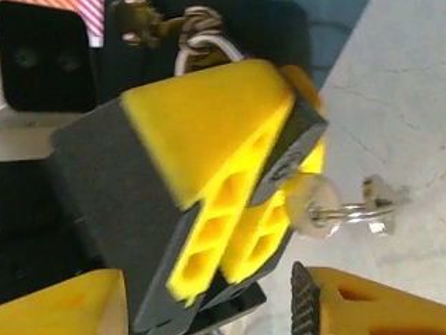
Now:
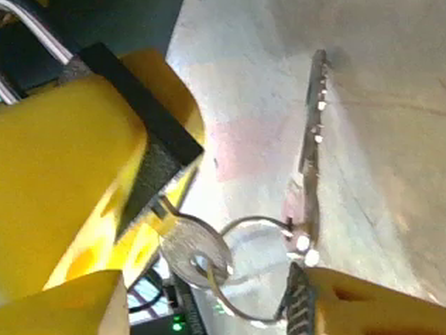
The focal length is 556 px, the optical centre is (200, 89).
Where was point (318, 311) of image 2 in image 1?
on the gripper
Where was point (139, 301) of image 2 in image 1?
out of view
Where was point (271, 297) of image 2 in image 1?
hidden
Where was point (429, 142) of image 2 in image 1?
out of view
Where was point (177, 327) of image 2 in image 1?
out of view
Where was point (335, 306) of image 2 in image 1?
on the gripper
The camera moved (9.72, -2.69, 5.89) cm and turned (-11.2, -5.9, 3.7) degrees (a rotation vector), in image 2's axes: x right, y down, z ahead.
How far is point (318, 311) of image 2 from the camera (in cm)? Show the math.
Same point in image 1: it moves with the camera, so can't triangulate
Depth by eye ≈ 7.4 cm
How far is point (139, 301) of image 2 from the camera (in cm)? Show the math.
Same point in image 1: out of view, so can't triangulate
Depth by eye ≈ 46.7 cm
